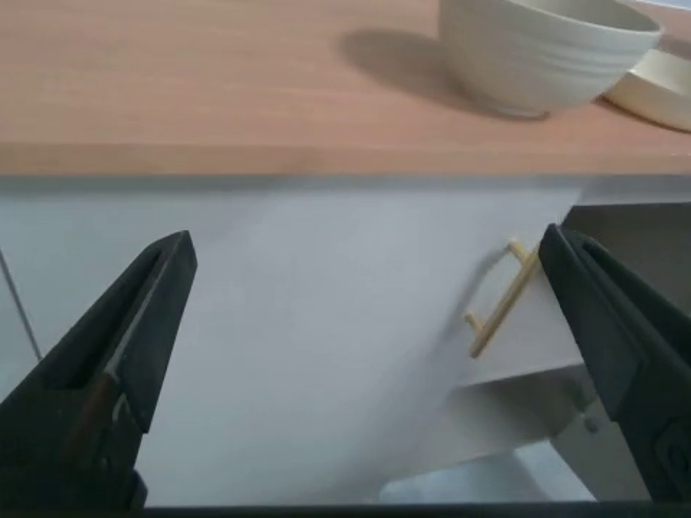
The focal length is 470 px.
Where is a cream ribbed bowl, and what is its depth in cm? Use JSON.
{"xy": [546, 49], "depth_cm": 23.8}
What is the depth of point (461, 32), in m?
0.264
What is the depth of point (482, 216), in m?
0.311
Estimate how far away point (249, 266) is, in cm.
27.7
